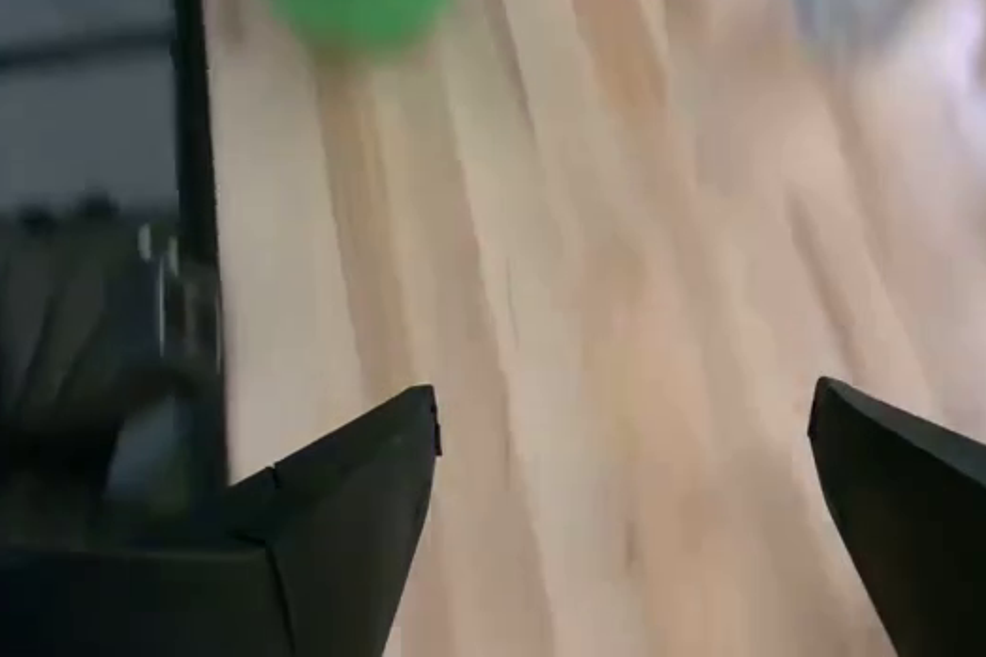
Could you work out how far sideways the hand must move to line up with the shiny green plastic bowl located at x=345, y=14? 5.5 inches to the left, roughly.
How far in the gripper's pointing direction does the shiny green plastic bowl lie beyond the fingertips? 10.9 inches forward.
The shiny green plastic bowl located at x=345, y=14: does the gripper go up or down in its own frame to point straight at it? It's up in the gripper's frame.
